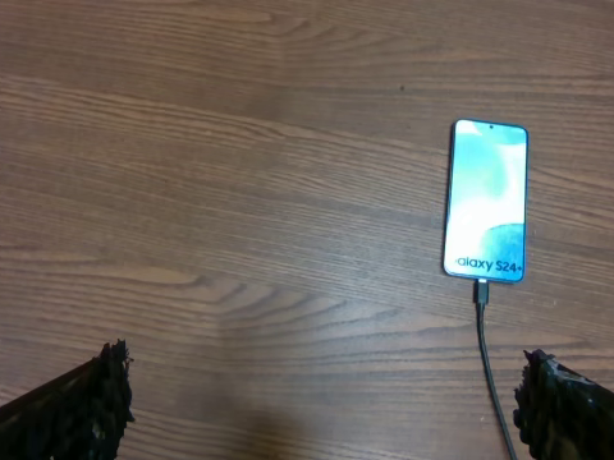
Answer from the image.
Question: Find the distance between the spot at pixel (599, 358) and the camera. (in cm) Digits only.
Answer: 36.3

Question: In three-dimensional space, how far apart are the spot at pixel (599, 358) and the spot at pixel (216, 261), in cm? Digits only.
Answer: 36.2

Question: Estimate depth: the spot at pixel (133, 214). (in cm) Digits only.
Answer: 39.8

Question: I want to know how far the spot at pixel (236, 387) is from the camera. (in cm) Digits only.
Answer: 36.3

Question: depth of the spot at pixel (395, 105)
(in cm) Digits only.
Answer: 42.0

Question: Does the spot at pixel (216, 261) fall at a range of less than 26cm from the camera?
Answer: No.

